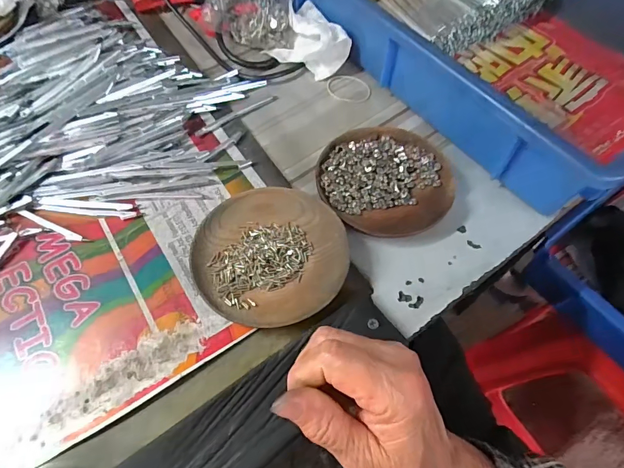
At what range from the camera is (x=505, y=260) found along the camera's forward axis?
1.012 feet

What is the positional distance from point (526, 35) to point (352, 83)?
0.228 metres

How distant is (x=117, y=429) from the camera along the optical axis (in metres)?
0.242

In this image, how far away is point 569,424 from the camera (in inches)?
33.02

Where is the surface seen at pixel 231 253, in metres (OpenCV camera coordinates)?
(-0.062, 0.015, 0.293)

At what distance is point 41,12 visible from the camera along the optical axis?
1.488ft

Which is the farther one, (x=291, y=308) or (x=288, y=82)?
(x=288, y=82)

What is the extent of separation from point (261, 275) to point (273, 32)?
11.34 inches

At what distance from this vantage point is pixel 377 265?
30.2 cm

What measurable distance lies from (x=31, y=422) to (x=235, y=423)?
0.416 ft

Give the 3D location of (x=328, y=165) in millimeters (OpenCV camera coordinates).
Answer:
(15, -59, 333)

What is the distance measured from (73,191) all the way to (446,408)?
0.398 m

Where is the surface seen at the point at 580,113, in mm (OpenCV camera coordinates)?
(272, -122, 388)

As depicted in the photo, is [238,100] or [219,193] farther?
[238,100]

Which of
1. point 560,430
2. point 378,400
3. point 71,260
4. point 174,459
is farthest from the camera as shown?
point 560,430

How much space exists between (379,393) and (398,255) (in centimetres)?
14.2

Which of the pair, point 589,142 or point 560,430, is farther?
point 560,430

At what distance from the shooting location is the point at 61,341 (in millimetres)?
268

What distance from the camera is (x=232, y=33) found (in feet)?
1.439

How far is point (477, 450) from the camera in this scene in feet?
0.767

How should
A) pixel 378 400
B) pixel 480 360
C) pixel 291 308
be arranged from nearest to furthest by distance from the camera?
pixel 378 400 < pixel 291 308 < pixel 480 360

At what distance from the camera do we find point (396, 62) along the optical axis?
1.208ft

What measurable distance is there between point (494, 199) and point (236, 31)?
333 mm
